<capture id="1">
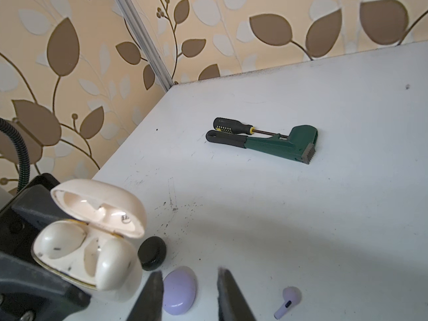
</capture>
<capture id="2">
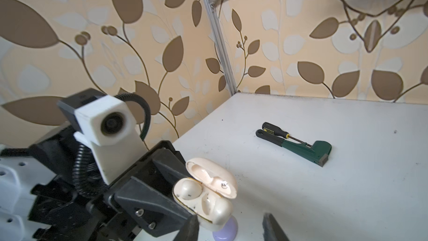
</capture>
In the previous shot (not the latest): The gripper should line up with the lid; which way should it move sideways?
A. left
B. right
A. left
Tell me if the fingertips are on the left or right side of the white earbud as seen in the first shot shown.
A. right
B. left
A. right
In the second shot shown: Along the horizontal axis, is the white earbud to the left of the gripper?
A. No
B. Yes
B. Yes
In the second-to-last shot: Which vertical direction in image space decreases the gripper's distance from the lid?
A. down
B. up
B. up
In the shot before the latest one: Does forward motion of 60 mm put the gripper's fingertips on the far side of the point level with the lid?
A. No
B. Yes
B. Yes
